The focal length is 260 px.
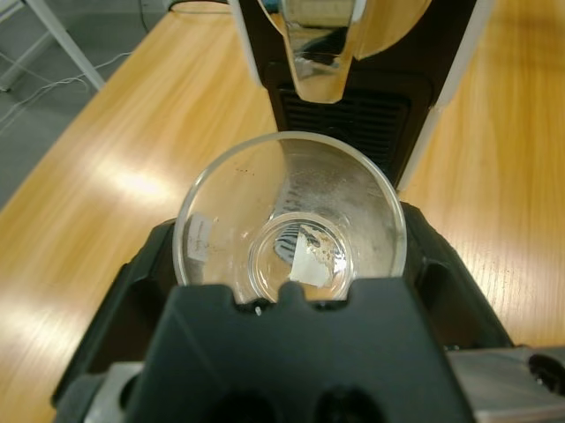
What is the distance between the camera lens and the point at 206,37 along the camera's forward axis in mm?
379

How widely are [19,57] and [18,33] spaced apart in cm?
40.9

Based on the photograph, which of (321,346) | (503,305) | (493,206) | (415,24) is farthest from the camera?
(493,206)

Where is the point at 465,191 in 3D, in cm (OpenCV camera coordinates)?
(15.0, -3.1, 22.1)

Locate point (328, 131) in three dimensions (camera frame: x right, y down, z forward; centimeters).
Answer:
(2.5, -5.9, 15.9)

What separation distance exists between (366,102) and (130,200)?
25.1 cm

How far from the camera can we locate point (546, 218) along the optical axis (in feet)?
0.66

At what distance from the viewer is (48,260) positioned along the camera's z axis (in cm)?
25.7

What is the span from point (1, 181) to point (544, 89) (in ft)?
7.50

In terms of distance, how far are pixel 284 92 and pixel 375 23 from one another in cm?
6.0

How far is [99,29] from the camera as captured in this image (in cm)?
208.0

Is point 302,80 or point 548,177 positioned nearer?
point 302,80

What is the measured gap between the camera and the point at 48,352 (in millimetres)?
217

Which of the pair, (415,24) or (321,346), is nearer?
(321,346)

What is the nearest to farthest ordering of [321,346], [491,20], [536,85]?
[321,346] → [536,85] → [491,20]

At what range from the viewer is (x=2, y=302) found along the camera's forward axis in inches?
9.62

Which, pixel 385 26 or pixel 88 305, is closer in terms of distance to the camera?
pixel 385 26

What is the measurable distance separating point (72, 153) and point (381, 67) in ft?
1.21

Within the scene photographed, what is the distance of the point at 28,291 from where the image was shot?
9.65 inches

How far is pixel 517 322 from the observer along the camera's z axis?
0.18m

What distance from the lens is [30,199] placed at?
0.974 feet

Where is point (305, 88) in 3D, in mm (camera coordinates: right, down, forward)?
(7, -52, 97)
